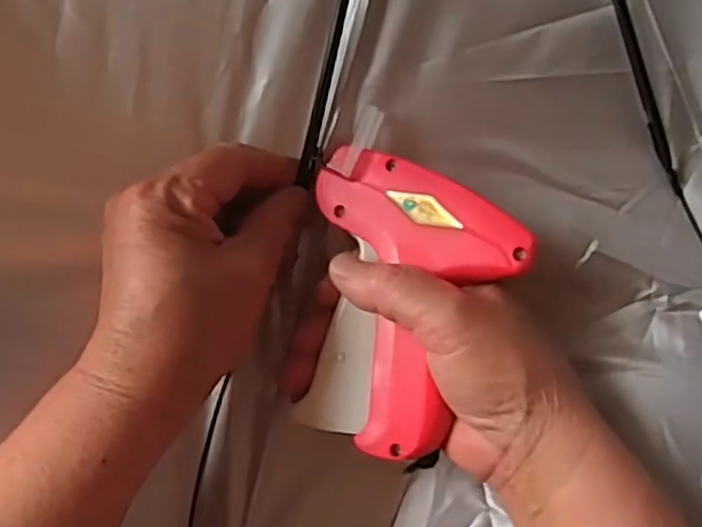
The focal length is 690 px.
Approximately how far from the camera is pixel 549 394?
0.836 ft

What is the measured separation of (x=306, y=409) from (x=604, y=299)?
14.4cm

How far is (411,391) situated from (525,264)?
7.0 centimetres

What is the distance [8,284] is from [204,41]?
0.14 m

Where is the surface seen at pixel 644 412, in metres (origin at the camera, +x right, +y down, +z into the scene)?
(0.130, 0.066, 0.295)

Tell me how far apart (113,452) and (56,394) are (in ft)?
0.12

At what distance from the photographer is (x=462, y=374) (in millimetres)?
261

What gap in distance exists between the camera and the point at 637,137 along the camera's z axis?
0.32 meters

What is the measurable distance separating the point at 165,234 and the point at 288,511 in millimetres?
147

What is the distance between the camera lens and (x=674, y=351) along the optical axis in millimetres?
301

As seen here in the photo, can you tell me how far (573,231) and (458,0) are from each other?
11.5 cm

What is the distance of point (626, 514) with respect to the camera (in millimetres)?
238

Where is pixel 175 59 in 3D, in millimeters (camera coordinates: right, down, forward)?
(-77, -90, 320)

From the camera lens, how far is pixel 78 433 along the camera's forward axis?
0.25 m

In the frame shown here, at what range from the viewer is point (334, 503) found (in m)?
0.33

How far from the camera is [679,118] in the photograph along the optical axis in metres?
0.30

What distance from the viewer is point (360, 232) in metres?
0.30

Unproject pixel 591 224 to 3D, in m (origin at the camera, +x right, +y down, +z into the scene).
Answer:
(0.113, -0.018, 0.317)
